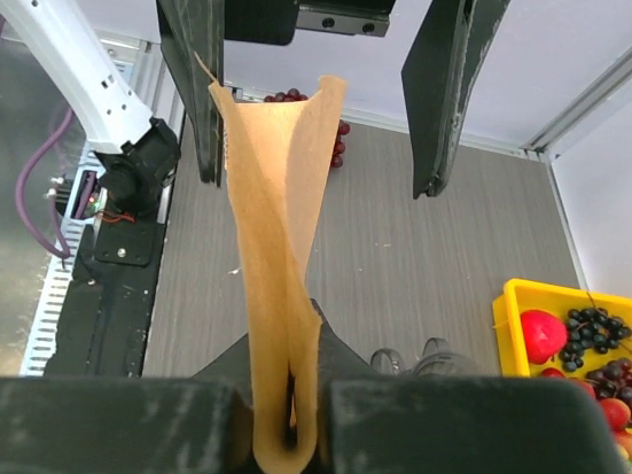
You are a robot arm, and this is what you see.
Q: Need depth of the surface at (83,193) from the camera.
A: Approximately 23.8in.
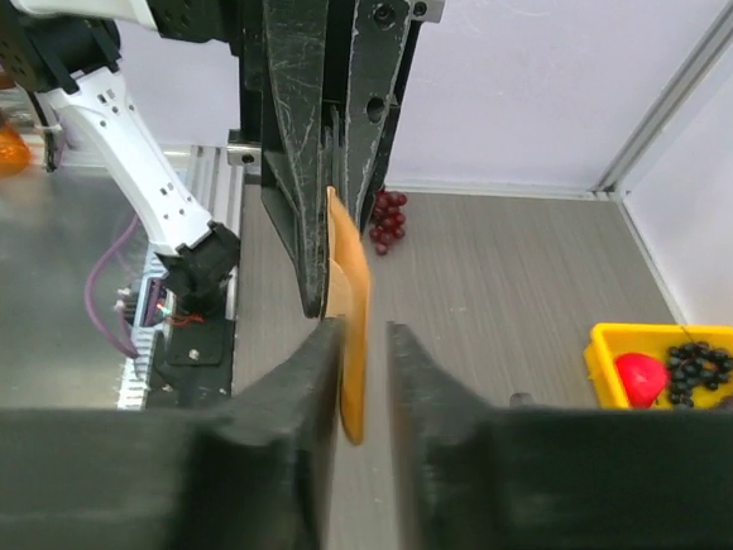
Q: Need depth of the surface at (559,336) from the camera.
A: Approximately 29.5in.
